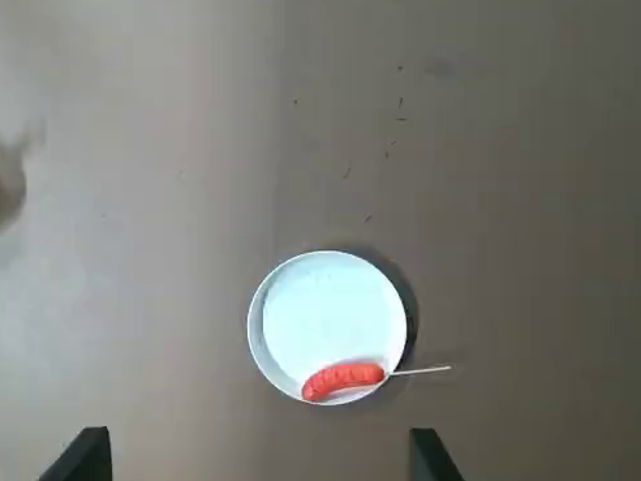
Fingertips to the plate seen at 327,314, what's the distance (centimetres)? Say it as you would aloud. forty-four centimetres
